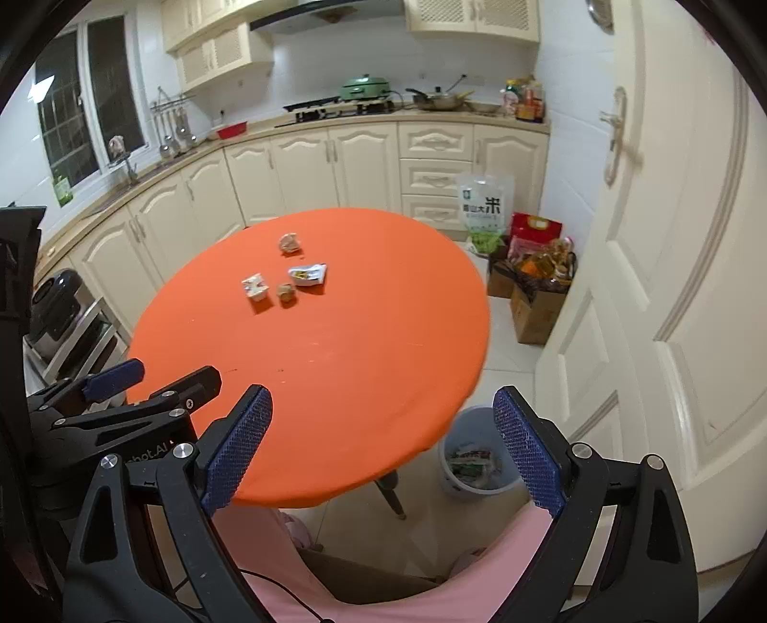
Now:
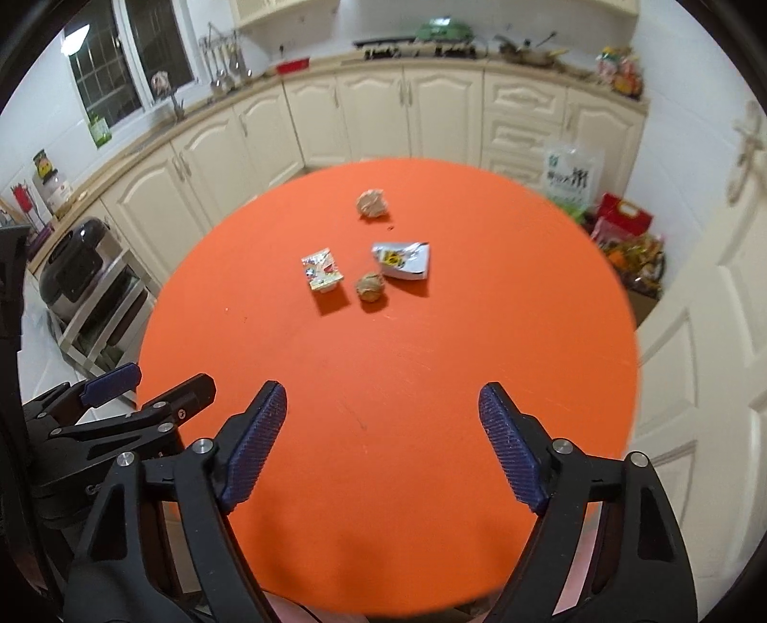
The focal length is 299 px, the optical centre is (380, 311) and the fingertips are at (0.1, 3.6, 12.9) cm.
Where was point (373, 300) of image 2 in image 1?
[288, 300]
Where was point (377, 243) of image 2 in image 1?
[292, 268]
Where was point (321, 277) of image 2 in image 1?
[254, 289]
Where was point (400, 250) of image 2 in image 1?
[307, 270]
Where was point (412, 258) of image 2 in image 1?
[314, 274]
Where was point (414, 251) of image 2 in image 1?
[316, 269]
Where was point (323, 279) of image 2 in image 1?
[256, 290]
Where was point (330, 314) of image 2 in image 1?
[261, 312]
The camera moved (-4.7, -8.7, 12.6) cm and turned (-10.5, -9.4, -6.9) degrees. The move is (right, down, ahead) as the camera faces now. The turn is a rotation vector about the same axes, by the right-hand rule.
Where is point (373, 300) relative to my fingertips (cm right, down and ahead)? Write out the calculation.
Match in image 1: (288, 300)
Lens distortion: small
Without the rotation = (288, 300) rotated by (10.5, 9.4, 6.9) degrees = (343, 237)
Parallax in y = 237 - 300 = -63 px
Pixels from centre = 237 - 311 = -74 px
Depth = (focal length * move down - pixels from centre * move ahead) / parallax = (299 * (-8.7) - (-74) * 12.6) / (-63) = (-2601.3 - (-932.4)) / (-63) = -1668.9 / (-63) = 26.5 cm
Right of the camera = (x - centre x) * depth / focal length = (373 - 380) * 26.5 / 299 = -0.6 cm
Down from the camera = (y - centre y) * depth / focal length = (300 - 311) * 26.5 / 299 = -1.0 cm
From the fingertips = (right, down, depth) - fingertips = (-0.6, -1.0, 26.5) - (0.1, 3.6, 12.9) = (-0.7, -4.6, 13.6) cm
If I closed now, would that point be between the fingertips? no
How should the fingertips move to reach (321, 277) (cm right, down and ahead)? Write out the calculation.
Match in image 1: (254, 289)
Lens distortion: small
Without the rotation = (254, 289) rotated by (10.5, 9.4, 6.9) degrees = (312, 223)
Parallax in y = 223 - 277 = -54 px
Pixels from centre = 223 - 311 = -88 px
Depth = (focal length * move down - pixels from centre * move ahead) / parallax = (299 * (-8.7) - (-88) * 12.6) / (-54) = (-2601.3 - (-1108.8)) / (-54) = -1492.5 / (-54) = 27.6 cm
Right of the camera = (x - centre x) * depth / focal length = (321 - 380) * 27.6 / 299 = -5.4 cm
Down from the camera = (y - centre y) * depth / focal length = (277 - 311) * 27.6 / 299 = -3.1 cm
From the fingertips = (right, down, depth) - fingertips = (-5.4, -3.1, 27.6) - (0.1, 3.6, 12.9) = (-5.5, -6.7, 14.7) cm
If I closed now, would that point be between the fingertips? no
